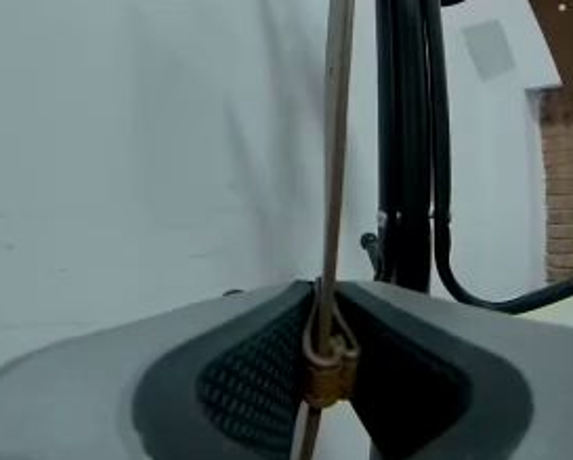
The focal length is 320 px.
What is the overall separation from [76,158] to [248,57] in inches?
10.77

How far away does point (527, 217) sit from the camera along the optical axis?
3.198 feet

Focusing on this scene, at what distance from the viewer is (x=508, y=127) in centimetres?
94.6

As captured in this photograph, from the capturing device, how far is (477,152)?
97.1 cm

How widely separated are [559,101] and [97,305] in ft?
4.972

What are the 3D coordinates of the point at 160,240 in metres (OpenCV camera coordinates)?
(-0.155, 0.017, 0.394)

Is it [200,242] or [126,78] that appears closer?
[126,78]

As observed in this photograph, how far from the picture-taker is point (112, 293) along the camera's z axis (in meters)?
0.366

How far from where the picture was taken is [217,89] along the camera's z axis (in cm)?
40.4

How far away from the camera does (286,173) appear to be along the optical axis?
0.496 meters

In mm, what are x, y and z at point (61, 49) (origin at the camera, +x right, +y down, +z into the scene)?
(-260, -181, 280)

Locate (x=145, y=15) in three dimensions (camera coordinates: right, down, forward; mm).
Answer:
(-188, -256, 325)

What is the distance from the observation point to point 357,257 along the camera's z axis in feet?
2.030

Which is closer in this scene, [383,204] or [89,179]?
[383,204]

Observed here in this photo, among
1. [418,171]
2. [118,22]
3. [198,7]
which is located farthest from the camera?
[198,7]

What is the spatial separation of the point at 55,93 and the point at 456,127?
3.242 ft

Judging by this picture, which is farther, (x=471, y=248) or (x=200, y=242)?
(x=471, y=248)

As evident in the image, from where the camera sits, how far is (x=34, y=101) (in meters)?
0.278

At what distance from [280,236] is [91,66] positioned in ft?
1.145

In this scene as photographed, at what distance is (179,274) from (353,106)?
0.429m

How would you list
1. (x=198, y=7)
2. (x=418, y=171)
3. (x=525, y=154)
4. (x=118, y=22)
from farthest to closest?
1. (x=525, y=154)
2. (x=198, y=7)
3. (x=118, y=22)
4. (x=418, y=171)

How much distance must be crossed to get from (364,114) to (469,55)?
72.3 cm

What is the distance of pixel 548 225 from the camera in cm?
106.2
